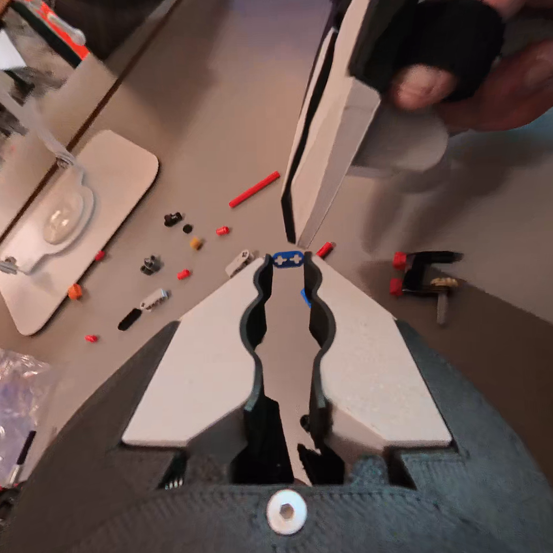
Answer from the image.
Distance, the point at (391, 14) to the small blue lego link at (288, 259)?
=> ~9.4 cm
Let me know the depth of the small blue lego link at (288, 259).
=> ~15.2 cm
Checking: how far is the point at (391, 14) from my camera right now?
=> ~10.1 cm
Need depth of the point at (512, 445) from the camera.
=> ~5.9 cm
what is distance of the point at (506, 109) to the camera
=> ~14.0 cm
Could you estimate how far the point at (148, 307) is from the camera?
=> ~26.1 cm
